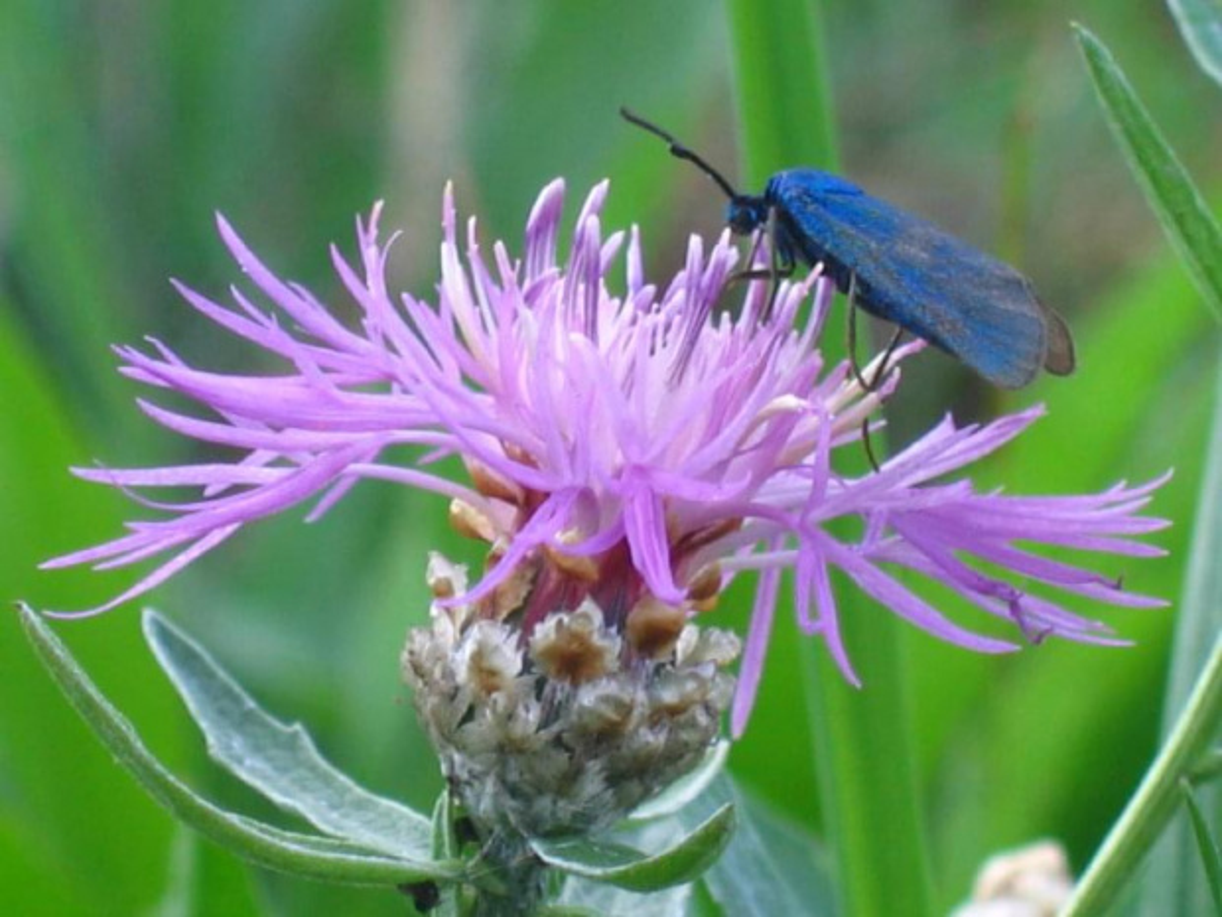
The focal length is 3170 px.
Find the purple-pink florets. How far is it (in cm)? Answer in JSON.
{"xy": [608, 442], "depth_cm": 12.2}
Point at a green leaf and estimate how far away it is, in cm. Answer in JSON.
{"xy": [203, 811], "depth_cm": 11.1}
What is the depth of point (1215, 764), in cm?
12.1
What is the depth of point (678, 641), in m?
0.125
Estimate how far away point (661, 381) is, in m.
0.126
